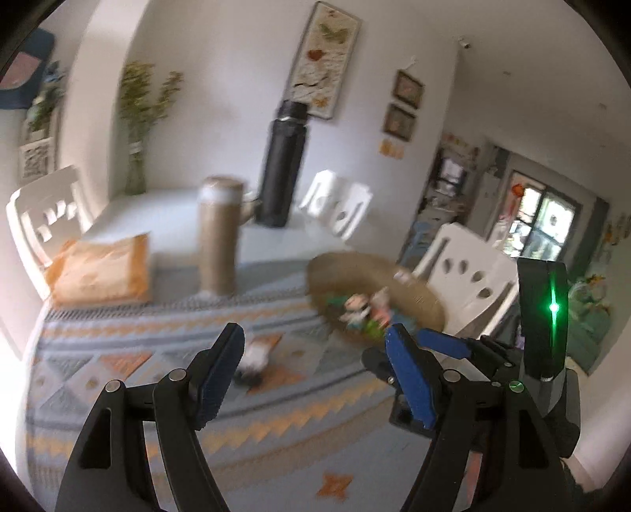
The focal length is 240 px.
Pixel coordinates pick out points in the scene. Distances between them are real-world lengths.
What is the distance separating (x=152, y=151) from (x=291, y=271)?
0.803m

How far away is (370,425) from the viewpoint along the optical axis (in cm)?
25.1

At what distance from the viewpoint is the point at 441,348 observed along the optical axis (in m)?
0.194

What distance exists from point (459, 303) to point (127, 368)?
0.870 m

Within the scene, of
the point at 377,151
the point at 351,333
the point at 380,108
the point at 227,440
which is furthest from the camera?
the point at 377,151

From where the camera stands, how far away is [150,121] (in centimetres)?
66.8

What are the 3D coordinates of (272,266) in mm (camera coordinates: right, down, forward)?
(-90, 6, 534)

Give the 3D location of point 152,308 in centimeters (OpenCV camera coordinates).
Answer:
(-25.9, 7.3, 32.6)

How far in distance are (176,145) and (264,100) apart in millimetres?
423

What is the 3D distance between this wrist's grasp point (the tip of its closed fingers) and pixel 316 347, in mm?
245

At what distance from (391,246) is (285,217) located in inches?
50.80

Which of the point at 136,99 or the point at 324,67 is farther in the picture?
the point at 324,67

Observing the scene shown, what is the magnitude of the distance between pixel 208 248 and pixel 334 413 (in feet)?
0.970

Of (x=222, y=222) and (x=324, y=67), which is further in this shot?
(x=324, y=67)

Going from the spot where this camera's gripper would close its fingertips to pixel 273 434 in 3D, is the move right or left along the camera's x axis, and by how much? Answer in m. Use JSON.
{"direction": "left", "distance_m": 0.043}

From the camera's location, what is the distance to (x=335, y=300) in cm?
43.2

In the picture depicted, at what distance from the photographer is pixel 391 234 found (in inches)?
68.59

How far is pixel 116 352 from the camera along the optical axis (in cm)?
23.3

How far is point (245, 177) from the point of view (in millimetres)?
1042

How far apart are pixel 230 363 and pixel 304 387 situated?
0.762 ft

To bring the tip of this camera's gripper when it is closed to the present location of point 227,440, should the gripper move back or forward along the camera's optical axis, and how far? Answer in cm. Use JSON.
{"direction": "forward", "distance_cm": 6.7}

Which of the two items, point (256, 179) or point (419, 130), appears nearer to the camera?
point (256, 179)

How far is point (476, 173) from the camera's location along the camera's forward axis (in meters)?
4.038

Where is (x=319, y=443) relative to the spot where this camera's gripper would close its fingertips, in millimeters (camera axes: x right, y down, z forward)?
(8, 170, 89)

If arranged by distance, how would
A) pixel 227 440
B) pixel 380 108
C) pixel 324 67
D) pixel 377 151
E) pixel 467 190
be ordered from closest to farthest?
pixel 227 440 < pixel 324 67 < pixel 380 108 < pixel 377 151 < pixel 467 190

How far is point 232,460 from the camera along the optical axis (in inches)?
6.98

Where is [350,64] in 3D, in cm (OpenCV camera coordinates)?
(19.4, -102.0, 92.5)
